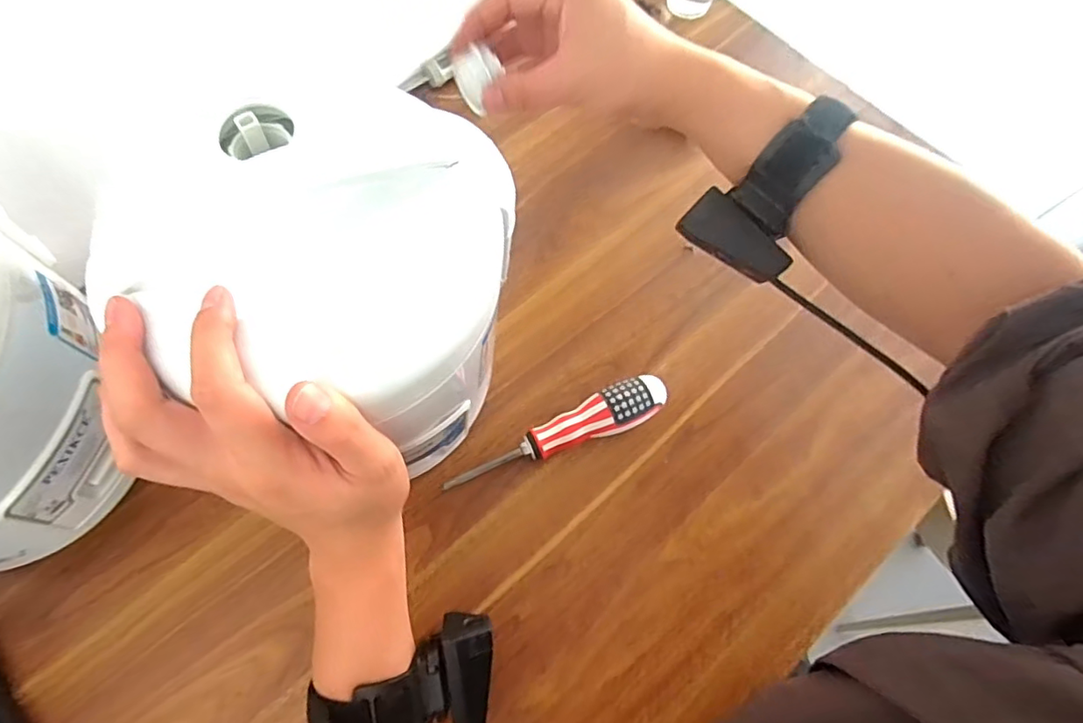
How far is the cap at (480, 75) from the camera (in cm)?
38.1
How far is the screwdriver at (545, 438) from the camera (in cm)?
43.7
